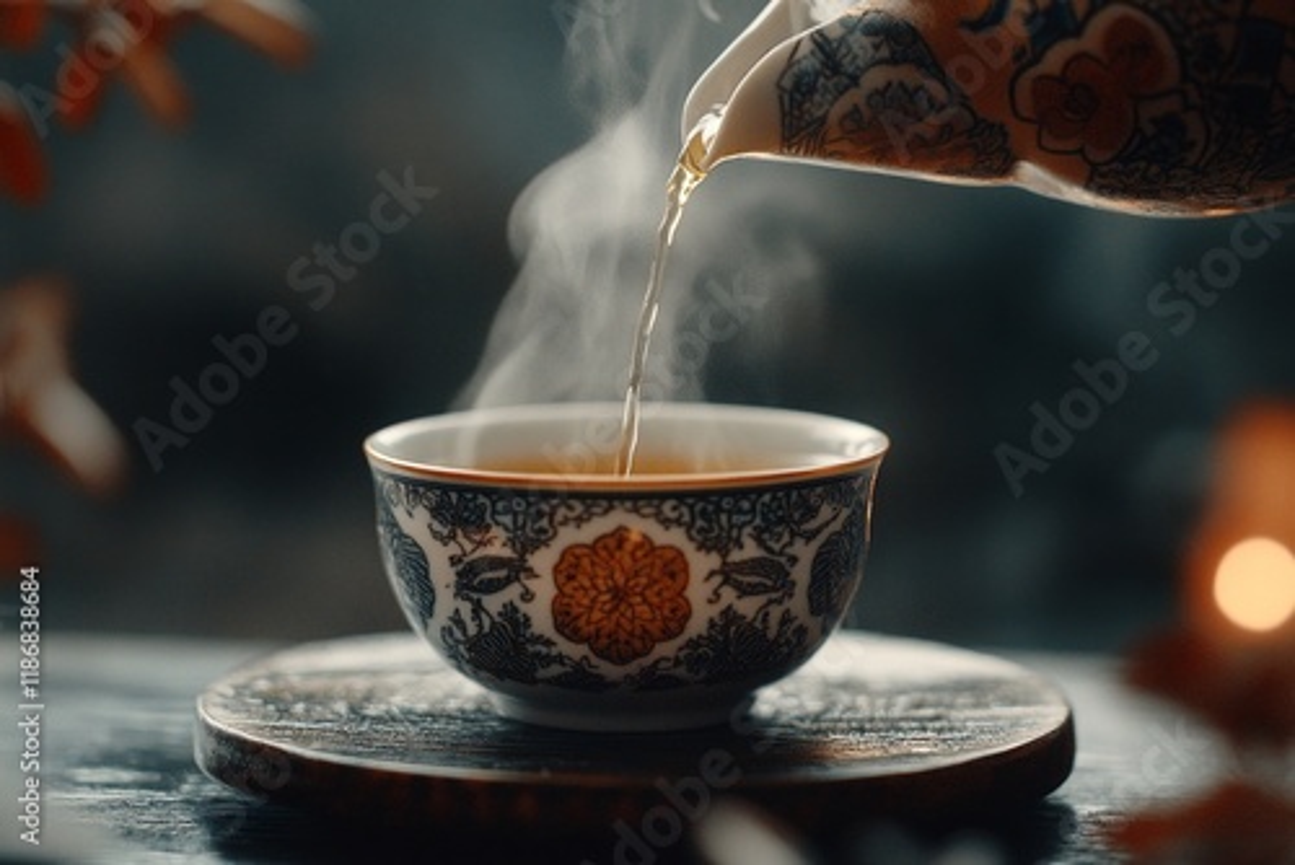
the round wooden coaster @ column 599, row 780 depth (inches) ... 18.0
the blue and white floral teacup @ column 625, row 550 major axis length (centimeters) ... 8.3
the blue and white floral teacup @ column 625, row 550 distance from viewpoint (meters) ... 0.481
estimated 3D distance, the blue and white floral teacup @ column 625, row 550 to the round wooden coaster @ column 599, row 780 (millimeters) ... 43
